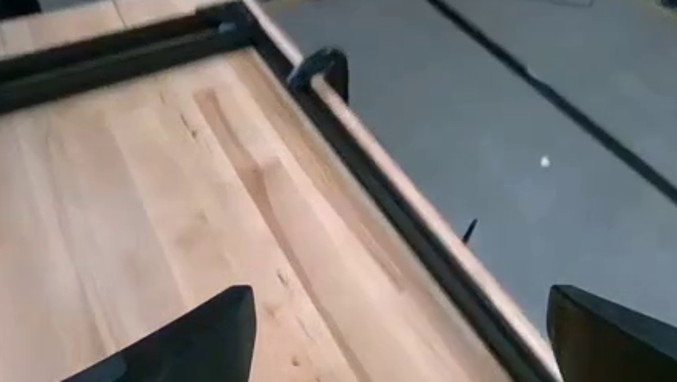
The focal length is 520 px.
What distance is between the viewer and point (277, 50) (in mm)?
617

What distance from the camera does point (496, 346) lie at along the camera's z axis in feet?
1.23

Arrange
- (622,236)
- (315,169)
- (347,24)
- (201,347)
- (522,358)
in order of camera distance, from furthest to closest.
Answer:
(347,24) → (622,236) → (315,169) → (522,358) → (201,347)

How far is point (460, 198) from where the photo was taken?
1628 millimetres

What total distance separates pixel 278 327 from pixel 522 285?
1.18 meters

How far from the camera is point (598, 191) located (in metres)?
1.65

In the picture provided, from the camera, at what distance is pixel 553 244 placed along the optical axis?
59.55 inches

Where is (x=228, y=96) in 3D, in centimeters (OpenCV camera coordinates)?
(-12.1, -10.4, 58.0)

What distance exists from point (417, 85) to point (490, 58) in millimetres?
379

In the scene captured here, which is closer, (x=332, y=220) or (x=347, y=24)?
(x=332, y=220)

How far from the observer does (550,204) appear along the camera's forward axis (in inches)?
63.52

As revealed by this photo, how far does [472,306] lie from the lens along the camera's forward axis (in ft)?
1.29

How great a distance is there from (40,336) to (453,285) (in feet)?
1.04

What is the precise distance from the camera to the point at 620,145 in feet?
5.91

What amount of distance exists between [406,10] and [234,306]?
2457 mm

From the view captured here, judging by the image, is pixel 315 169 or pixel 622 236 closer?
pixel 315 169

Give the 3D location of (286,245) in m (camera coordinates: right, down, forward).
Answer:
(-0.044, 0.047, 0.445)

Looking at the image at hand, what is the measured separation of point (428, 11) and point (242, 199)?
2.12m

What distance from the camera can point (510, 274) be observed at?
4.718 feet

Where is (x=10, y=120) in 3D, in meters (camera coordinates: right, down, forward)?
(-0.339, -0.073, 0.549)

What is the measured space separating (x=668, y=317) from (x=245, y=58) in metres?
1.34

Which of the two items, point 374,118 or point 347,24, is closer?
point 374,118

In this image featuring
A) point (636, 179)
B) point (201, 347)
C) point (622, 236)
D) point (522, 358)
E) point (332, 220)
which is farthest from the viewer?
point (636, 179)
